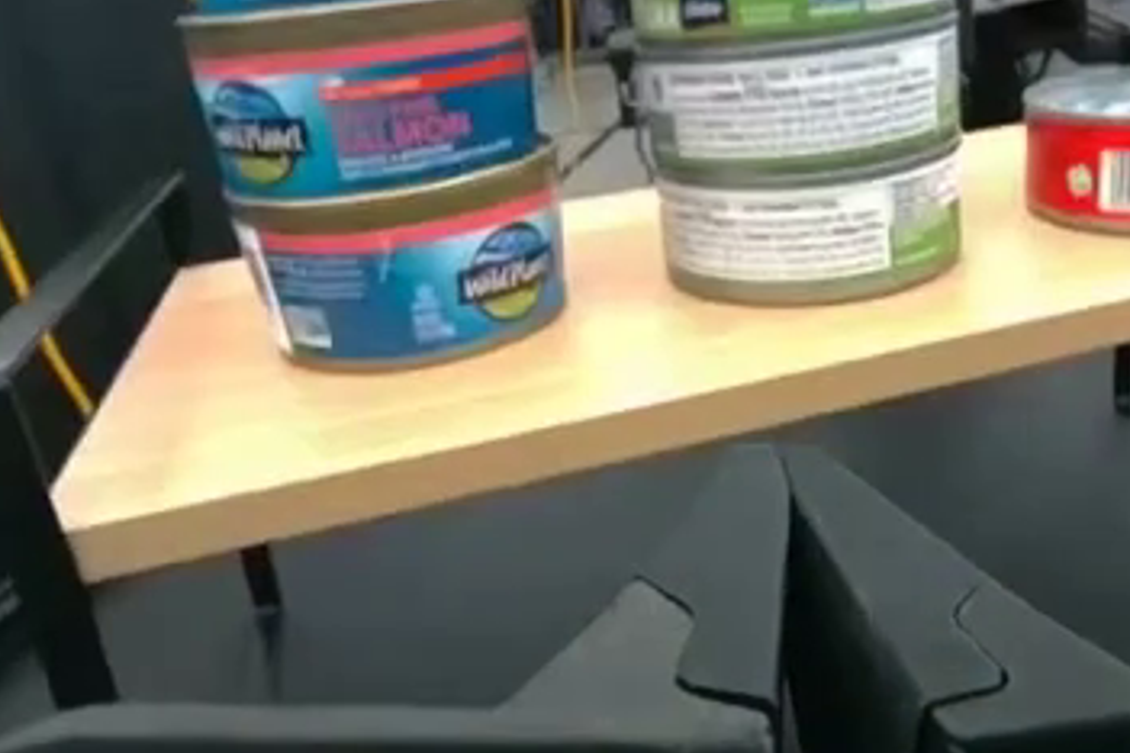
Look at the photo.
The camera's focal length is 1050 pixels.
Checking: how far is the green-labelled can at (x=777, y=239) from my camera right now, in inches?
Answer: 10.4 in
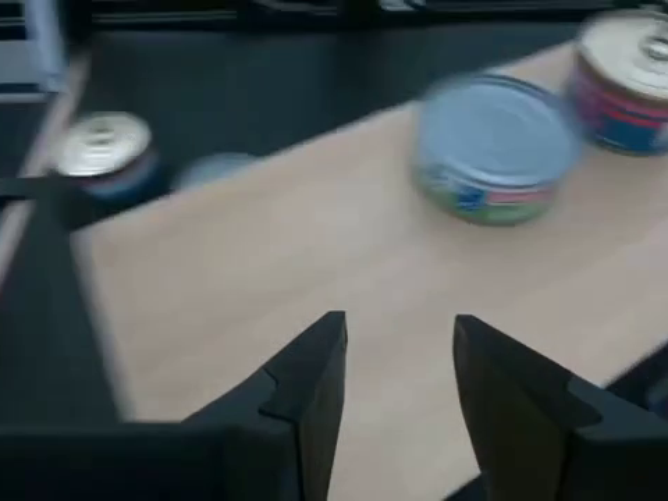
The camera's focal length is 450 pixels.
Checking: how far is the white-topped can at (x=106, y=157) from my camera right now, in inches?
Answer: 16.1 in
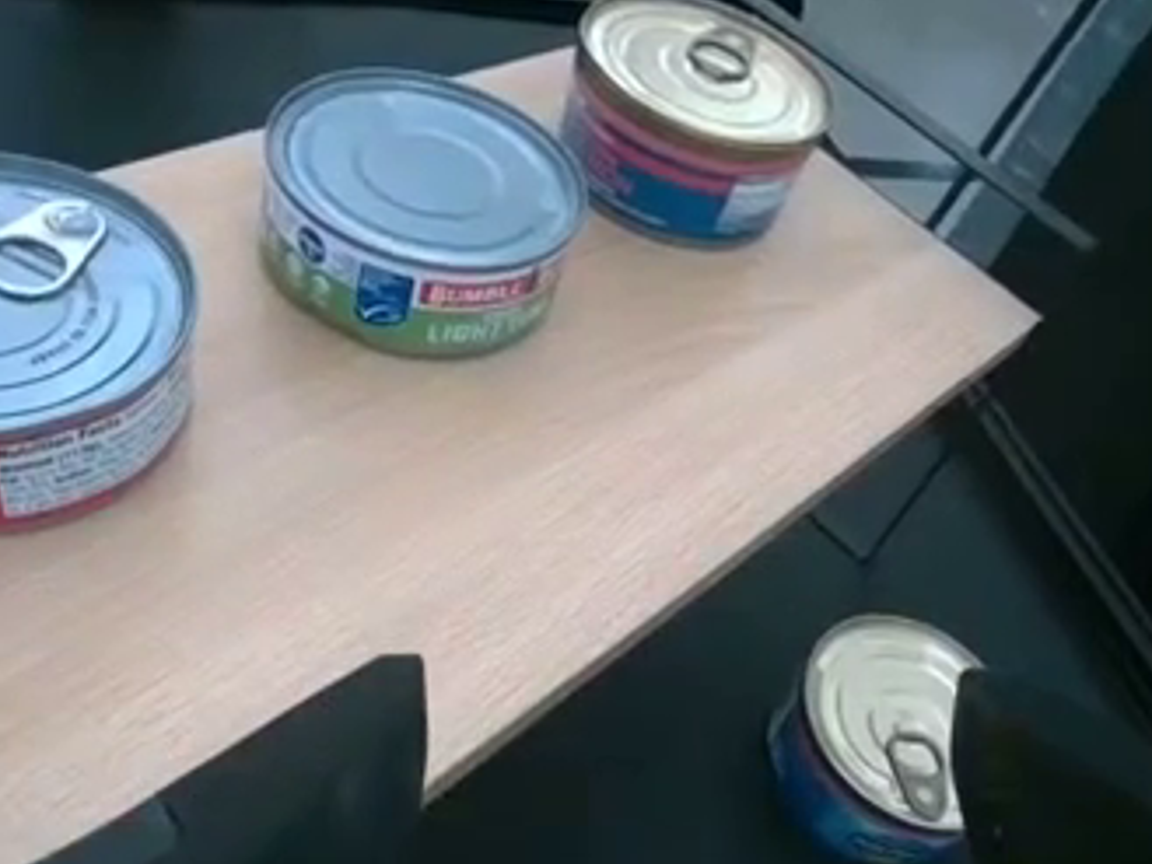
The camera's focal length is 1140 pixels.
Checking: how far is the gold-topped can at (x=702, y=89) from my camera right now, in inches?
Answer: 13.9 in
